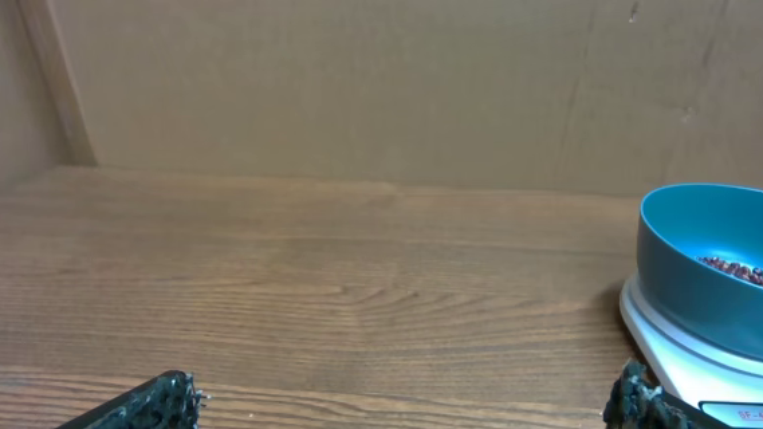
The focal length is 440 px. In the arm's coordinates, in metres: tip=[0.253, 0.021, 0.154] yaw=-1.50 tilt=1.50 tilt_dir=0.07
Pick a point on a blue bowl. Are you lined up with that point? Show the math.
Blue bowl: pixel (760, 228)
Spot straight below the gripper: below the image
Offset right in the image ~ 0.304 m
Offset up in the image ~ 0.258 m
Image right, in the arm's axes = (cos(yaw), sin(yaw)) = (cos(-1.50), sin(-1.50)) = (0.071, -0.997)
Image up, in the arm's axes = (-sin(yaw), cos(yaw)) = (0.997, 0.071)
Move = offset right * image right + offset up * image up = 0.304 * (0.071, -0.997) + 0.258 * (0.997, 0.071) = (0.279, -0.285) m
Goal = tip + move = (0.253, 0.021) + (0.279, -0.285) = (0.532, -0.264) m
Distance to move = sqrt(0.279**2 + (-0.285)**2) = 0.399 m
Lined up (within 0.02 m)? 0.399 >= 0.02, so no
